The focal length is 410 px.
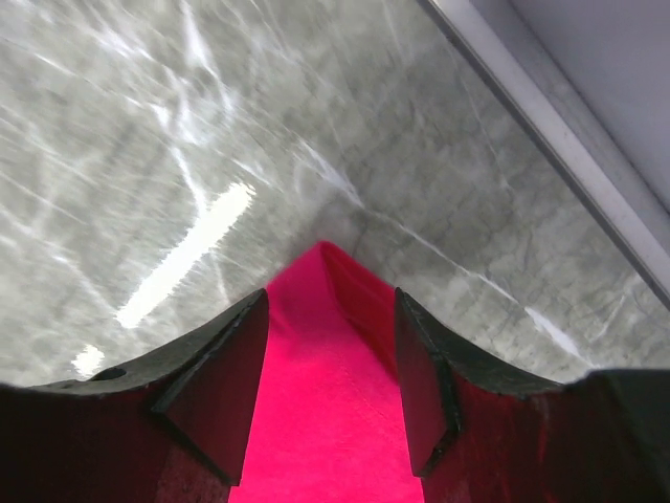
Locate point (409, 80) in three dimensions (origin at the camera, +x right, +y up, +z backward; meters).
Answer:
(0.022, 0.057, -0.138)

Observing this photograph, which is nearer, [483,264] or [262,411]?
[483,264]

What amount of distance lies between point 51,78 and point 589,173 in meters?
0.20

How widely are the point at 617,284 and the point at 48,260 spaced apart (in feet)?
0.75

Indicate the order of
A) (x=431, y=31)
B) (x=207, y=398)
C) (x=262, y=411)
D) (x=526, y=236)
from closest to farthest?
(x=207, y=398), (x=431, y=31), (x=526, y=236), (x=262, y=411)

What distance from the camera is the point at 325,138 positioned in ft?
0.48

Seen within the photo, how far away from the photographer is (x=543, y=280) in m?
0.16

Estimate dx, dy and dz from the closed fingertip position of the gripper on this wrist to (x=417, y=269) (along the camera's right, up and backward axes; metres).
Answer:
(0.034, 0.010, -0.012)

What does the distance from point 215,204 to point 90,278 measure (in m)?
0.06

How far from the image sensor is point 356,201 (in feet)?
0.50

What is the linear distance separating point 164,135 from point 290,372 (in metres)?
0.11

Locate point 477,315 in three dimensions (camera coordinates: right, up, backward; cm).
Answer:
(5.5, -2.7, -16.7)

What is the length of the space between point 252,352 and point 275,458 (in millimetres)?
92

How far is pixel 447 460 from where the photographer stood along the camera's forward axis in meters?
0.07

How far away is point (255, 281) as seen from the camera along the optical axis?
0.17 metres

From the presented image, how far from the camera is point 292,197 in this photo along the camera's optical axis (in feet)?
0.50

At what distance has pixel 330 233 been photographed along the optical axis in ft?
0.52

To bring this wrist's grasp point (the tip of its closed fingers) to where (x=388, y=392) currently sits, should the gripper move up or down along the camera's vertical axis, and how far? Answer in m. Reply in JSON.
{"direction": "down", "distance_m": 0.043}

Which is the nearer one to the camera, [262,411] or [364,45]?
[364,45]

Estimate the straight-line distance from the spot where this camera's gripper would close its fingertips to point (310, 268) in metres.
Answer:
0.02

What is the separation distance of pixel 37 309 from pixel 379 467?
6.57 inches

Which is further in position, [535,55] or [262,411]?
[262,411]

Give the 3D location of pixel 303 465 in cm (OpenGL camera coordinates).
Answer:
(-1.9, -10.1, -19.1)

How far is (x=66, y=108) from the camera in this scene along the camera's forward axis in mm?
145

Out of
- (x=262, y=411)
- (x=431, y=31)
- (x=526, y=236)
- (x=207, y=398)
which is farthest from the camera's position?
(x=262, y=411)

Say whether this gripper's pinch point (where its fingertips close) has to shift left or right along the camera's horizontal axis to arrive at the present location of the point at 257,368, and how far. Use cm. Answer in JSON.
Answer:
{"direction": "left", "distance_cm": 2.2}

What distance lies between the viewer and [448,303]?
16.6 cm
